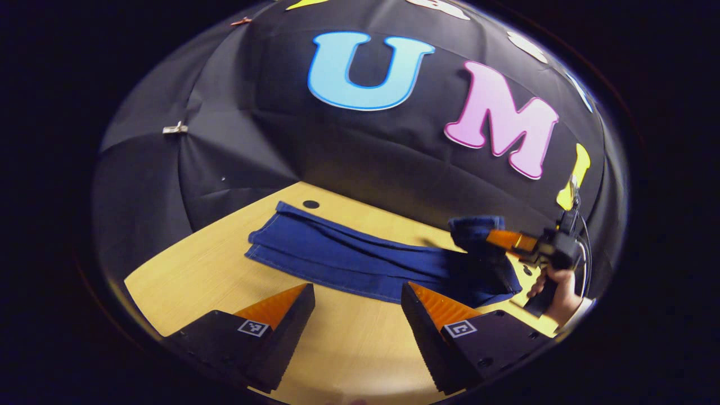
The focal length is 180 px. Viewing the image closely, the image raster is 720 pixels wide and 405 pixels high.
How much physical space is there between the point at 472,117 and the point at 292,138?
527 millimetres

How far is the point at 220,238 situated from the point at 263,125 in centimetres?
43.9

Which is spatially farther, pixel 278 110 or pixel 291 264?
pixel 278 110

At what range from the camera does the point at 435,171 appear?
458 millimetres

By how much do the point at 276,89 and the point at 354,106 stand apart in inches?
10.74

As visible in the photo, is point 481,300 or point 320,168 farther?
point 320,168

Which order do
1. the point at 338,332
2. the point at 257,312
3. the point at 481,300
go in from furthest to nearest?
1. the point at 481,300
2. the point at 338,332
3. the point at 257,312

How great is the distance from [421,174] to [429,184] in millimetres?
43

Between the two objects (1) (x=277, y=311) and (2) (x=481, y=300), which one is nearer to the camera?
(1) (x=277, y=311)

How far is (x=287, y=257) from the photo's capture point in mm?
325

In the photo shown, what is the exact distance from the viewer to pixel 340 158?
1.722ft

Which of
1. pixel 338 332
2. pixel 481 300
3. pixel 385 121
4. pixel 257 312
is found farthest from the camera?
pixel 385 121

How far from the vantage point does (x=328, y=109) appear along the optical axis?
0.424 metres

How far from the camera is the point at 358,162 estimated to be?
20.37 inches

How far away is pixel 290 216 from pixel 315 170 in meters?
0.221

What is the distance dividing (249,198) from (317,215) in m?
0.320

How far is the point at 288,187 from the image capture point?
2.031 feet

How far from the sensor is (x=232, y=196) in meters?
0.580

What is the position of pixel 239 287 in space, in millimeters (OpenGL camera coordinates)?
(-193, -151, -216)

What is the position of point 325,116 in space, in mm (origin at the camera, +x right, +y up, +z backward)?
(-94, 282, -442)

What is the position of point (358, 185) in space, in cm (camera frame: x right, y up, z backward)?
(-0.4, 7.2, -57.8)

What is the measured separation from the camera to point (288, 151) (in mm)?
551

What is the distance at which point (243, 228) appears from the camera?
35.3cm
